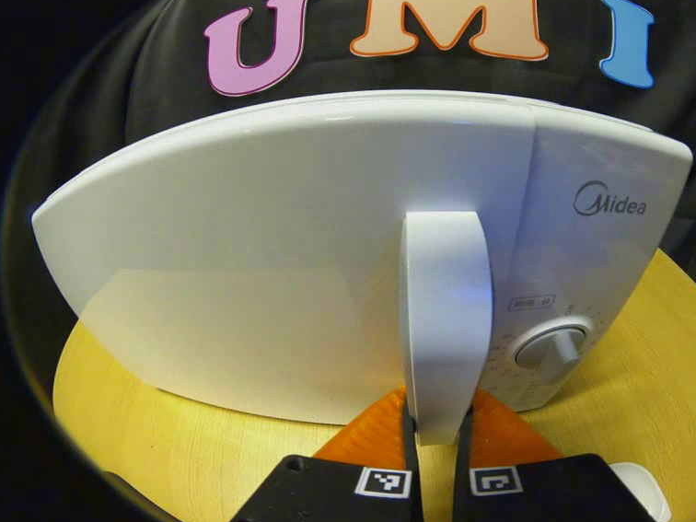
What margin of depth does the point at [682, 301] have over the point at [505, 110], in centimetres? Round it.

14

Less than 40 cm from the camera: is that where the point at [673, 354] is? (Y/N)

Y

For this image, is the point at [319, 132] less than 10 cm away from the camera? (Y/N)

Y

Guess how far the point at [488, 126] is from the lens. Report lengths in centimetres. Round it.

6

How far do you reckon the point at [682, 301] is from the point at [673, 354], in centimetres? Round it.

13

